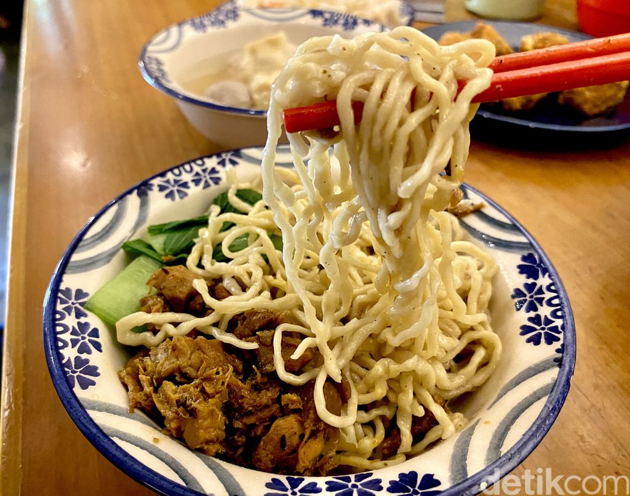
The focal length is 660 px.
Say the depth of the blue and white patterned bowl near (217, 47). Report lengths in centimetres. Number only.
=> 45.0
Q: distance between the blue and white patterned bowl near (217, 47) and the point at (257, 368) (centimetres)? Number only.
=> 27.5
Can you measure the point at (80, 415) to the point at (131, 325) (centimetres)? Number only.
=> 4.6
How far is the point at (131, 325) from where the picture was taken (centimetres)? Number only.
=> 25.6
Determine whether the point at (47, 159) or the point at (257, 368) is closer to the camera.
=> point at (257, 368)
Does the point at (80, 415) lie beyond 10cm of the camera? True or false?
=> True.
